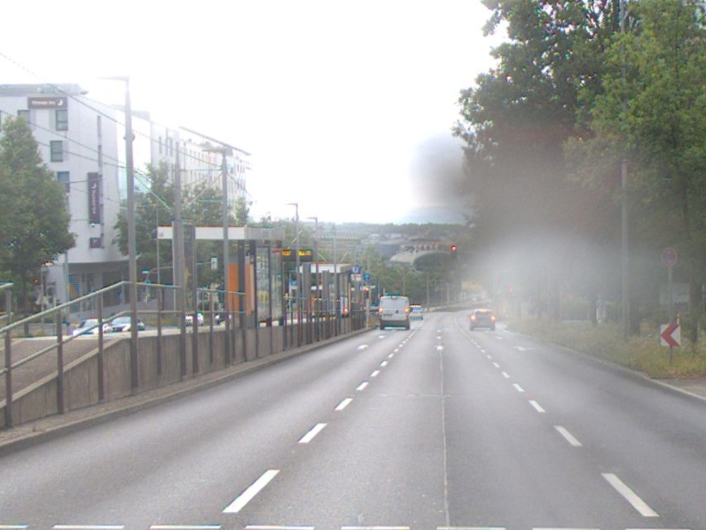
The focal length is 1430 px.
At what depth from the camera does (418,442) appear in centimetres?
1723

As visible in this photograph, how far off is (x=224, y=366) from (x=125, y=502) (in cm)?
2299

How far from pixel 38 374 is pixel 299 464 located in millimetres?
6916

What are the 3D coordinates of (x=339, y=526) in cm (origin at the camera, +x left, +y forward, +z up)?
(10, 1062, -184)

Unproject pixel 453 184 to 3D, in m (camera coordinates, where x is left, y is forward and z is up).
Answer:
(-5.59, 79.08, 4.23)

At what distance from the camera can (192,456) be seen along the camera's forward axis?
15.5 metres

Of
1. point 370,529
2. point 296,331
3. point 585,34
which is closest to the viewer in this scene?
point 370,529

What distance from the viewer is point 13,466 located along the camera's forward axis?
14.8 m

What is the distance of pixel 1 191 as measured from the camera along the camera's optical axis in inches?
3212

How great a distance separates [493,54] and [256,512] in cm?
3901

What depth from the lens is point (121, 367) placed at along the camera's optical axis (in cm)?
2378

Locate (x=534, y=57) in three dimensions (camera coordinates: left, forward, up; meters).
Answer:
(-5.52, 43.42, 6.00)

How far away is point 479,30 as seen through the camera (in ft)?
155

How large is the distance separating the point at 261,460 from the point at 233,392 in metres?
12.5

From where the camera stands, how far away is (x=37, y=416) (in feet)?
61.8

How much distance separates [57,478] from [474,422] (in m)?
8.13

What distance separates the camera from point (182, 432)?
18.6m

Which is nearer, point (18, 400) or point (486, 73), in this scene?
point (18, 400)

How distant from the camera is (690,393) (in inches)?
1087

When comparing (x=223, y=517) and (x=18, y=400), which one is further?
(x=18, y=400)

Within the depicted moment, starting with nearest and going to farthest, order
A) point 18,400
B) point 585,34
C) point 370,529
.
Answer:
point 370,529, point 18,400, point 585,34

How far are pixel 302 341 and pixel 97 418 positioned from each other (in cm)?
3423
